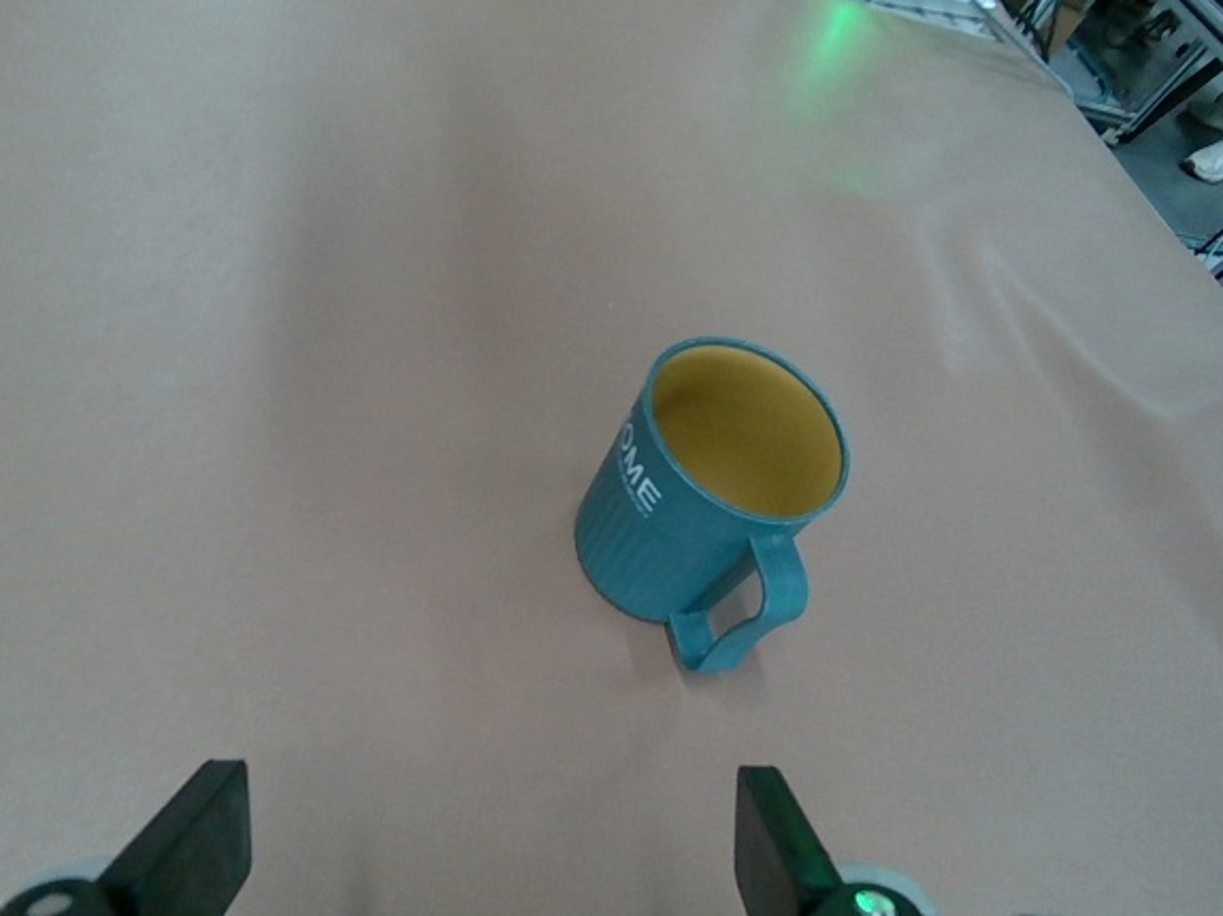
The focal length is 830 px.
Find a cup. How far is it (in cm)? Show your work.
Pixel: (727, 456)
Opposite edges: (658, 621), (792, 364)
Apparent size = sqrt((792 - 658)^2 + (621 - 364)^2) = 290 px
Actual size: about 11.4 cm
Depth = focal length * actual size / apparent size = 830 * 11.4 / 290 = 32.6 cm
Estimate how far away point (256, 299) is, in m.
0.39
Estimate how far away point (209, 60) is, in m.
0.48
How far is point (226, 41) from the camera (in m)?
0.49
